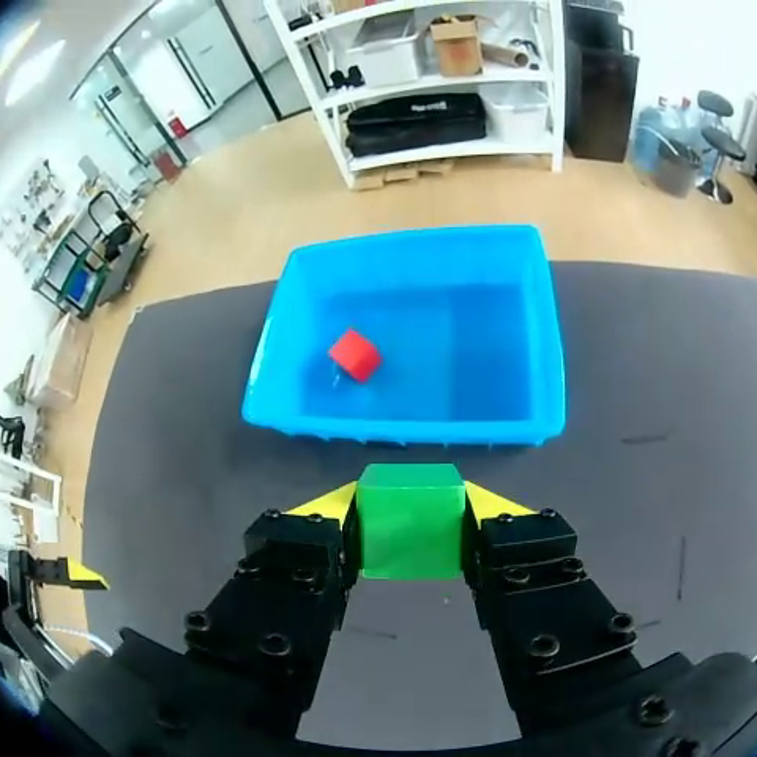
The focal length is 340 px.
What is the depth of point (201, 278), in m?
1.61
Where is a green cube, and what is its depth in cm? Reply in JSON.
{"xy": [412, 521], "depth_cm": 8.9}
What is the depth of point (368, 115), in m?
1.34
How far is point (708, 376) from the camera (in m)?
0.23
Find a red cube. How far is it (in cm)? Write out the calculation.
Pixel: (354, 354)
Endpoints: (339, 338), (373, 371)
Apparent span = √((373 − 339)² + (371 − 338)²) = 47 px
Real span ≈ 4.1 cm
Depth = focal length × real span ÷ apparent span = 340 × 4.1 ÷ 47 = 29.7 cm
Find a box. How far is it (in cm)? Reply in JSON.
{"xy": [409, 407], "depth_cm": 27.6}
